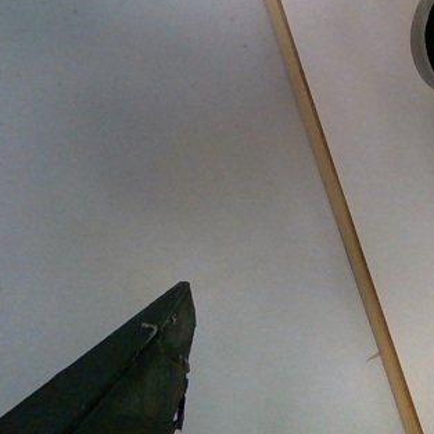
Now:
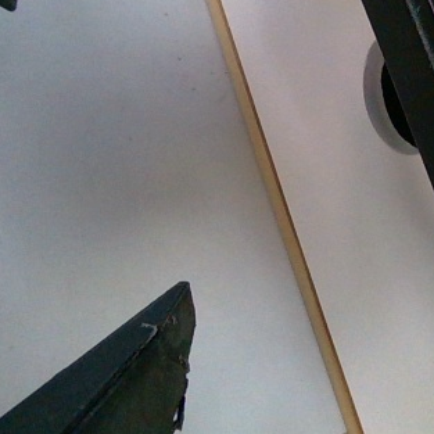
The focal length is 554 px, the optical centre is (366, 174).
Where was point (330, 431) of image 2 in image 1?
[364, 349]
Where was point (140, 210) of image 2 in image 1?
[201, 148]
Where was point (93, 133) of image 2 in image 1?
[159, 80]
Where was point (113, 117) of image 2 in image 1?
[175, 66]
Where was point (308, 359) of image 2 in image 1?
[345, 286]
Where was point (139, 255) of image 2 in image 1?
[201, 188]
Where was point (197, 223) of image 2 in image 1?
[249, 163]
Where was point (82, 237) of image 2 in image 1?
[153, 169]
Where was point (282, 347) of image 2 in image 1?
[323, 274]
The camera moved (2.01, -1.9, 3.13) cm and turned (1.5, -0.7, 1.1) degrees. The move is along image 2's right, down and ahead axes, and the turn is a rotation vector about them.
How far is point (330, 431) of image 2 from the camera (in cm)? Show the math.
Match in image 1: (364, 349)
Lens distortion: small
Without the rotation = (364, 349) rotated by (-1.5, 0.7, -1.1) degrees = (374, 365)
Parallax in y = 365 - 431 = -66 px
Pixels from centre = 365 - 174 = 191 px
Depth = (focal length * move down - pixels from centre * move ahead) / parallax = (554 * (-1.9) - 191 * 3.13) / (-66) = (-1052.6 - 597.83) / (-66) = -1650.43 / (-66) = 25.0 cm
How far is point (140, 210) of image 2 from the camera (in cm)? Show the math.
Match in image 1: (201, 148)
Lens distortion: small
Without the rotation = (201, 148) rotated by (-1.5, 0.7, -1.1) degrees = (208, 166)
Parallax in x = 208 - 140 = 68 px
Pixels from centre = 208 - 366 = -158 px
Depth = (focal length * move right - pixels from centre * move ahead) / parallax = (554 * 2.01 - (-158) * 3.13) / 68 = (1113.54 - (-494.54)) / 68 = 1608.08 / 68 = 23.6 cm
